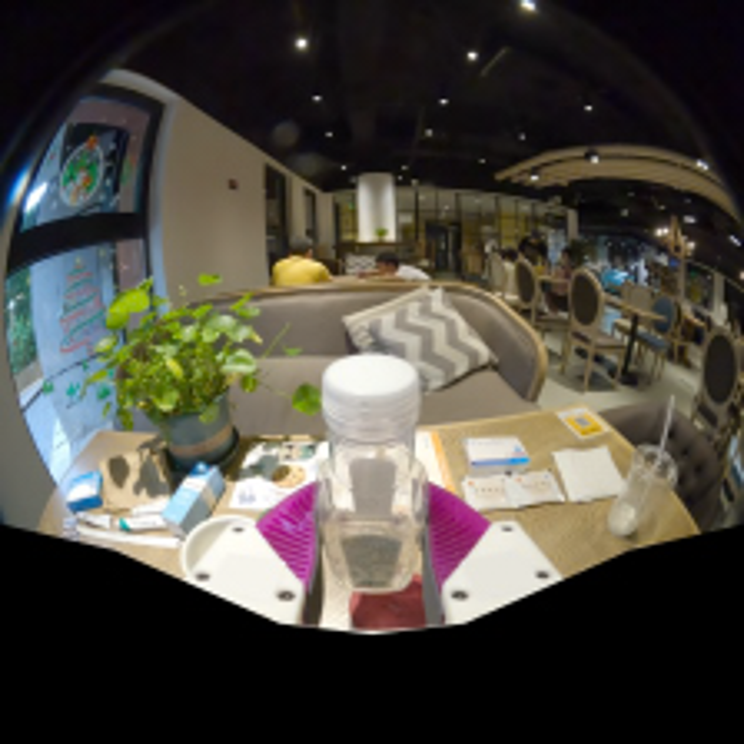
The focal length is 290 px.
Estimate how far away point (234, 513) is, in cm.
31.7
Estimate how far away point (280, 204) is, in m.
3.659
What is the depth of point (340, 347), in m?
1.340
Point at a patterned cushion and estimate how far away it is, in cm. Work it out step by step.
Position in the image: (430, 333)
Edges: (401, 306), (457, 376)
Apparent size = √((457 - 401)² + (376 - 306)²) = 90 px
True size ≈ 37.2 cm
Depth = focal length × true size / apparent size = 290 × 37.2 / 90 = 119.9 cm
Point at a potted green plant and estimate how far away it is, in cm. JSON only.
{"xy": [174, 367], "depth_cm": 28.8}
